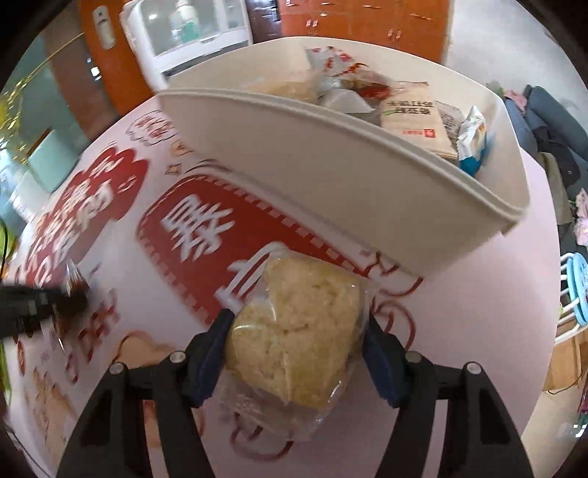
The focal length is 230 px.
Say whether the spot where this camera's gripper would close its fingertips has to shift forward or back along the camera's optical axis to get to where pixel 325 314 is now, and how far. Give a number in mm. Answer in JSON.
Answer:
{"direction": "back", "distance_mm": 34}

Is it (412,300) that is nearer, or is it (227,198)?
(412,300)

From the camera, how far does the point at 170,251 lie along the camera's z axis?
15.6cm

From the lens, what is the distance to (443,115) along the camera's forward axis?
0.497ft

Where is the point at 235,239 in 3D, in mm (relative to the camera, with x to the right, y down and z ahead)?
(-42, -10, 156)

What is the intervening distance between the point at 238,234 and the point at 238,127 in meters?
0.075

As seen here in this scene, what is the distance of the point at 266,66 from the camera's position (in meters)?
0.240

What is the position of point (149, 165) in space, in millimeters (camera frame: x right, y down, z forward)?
(-179, -108, 220)

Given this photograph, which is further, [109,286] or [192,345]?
[109,286]

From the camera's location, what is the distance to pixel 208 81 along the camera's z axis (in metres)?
0.197

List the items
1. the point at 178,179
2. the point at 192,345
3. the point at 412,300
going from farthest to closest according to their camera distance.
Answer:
the point at 178,179
the point at 412,300
the point at 192,345

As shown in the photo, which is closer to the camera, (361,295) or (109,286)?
(361,295)

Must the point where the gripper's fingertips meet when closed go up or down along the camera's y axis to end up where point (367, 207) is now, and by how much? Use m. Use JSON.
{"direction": "up", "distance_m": 0.060}

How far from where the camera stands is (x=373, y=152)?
78 mm

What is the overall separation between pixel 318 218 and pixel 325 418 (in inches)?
5.10

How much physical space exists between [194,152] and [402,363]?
26.3 centimetres

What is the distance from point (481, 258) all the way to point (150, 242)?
0.897ft

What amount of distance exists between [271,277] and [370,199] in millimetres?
62

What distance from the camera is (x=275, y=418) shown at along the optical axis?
96 mm

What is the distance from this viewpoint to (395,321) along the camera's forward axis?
120 mm

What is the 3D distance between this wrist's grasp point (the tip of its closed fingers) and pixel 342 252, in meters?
0.050

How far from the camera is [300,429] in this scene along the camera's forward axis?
0.093 metres

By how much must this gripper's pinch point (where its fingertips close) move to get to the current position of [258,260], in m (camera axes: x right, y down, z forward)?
(-0.025, -0.031, 0.017)

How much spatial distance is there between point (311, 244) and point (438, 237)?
0.268ft

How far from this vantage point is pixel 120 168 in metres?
0.232

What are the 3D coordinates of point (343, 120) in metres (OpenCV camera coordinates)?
(0.019, -0.051, 0.075)

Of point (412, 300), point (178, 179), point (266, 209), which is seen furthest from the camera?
point (178, 179)
